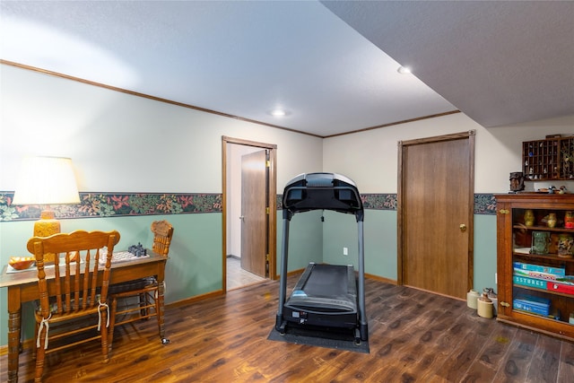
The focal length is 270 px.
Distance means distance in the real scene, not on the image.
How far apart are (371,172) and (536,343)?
2597 mm

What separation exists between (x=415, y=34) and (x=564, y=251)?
2653mm

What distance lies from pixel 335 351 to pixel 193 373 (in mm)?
1133

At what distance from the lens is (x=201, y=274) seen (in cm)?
334

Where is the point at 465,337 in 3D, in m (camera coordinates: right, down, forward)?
(1.63, 1.33, 2.49)

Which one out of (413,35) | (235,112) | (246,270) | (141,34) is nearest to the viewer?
(413,35)

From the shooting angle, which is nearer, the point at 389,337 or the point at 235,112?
the point at 389,337

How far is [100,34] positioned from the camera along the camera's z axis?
1791 mm

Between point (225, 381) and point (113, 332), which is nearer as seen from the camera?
point (225, 381)

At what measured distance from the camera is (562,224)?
2590 mm

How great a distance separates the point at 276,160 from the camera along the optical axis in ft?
13.7

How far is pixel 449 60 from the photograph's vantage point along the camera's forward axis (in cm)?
159

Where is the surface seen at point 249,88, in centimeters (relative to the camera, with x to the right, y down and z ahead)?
(-37, -102, 269)

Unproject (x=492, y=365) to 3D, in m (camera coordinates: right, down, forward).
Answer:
(1.58, 1.33, 2.09)

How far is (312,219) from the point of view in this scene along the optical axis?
4688 millimetres

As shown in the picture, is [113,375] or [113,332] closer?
[113,375]

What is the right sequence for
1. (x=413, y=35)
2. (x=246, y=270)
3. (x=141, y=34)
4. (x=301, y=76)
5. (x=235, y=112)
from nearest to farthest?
(x=413, y=35), (x=141, y=34), (x=301, y=76), (x=235, y=112), (x=246, y=270)

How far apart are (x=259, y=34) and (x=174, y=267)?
101 inches

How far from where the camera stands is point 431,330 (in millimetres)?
2623

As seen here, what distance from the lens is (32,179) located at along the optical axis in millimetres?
2008

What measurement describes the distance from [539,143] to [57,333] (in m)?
4.96

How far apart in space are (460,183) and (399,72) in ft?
6.12

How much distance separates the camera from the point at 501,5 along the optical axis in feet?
3.66
